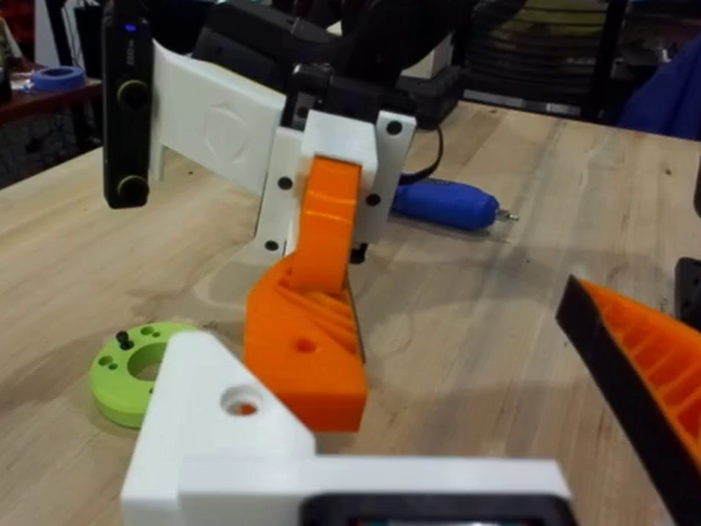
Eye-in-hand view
Which is at a greater distance from the camera, the spot at pixel (505, 277) or the spot at pixel (644, 498)?
Answer: the spot at pixel (505, 277)
For this image, determine the depth of the spot at pixel (245, 94).
Answer: 11.7 in
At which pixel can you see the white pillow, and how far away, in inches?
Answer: white pillow not found
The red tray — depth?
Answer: not in the image
